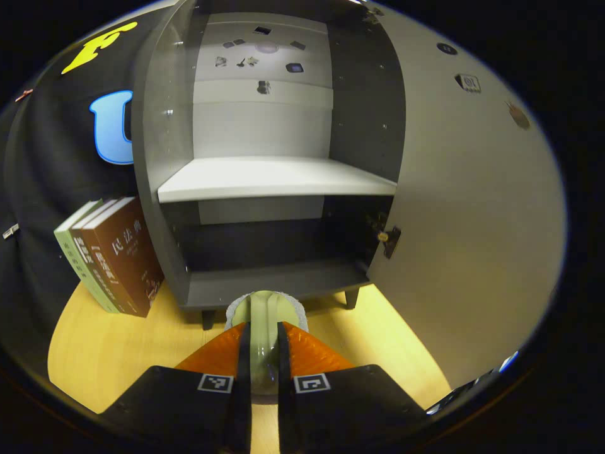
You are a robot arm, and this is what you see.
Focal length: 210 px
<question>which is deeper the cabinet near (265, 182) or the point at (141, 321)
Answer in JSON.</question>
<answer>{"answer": "point at (141, 321)"}</answer>
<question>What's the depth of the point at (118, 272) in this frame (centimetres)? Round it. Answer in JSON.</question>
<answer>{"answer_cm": 26}</answer>
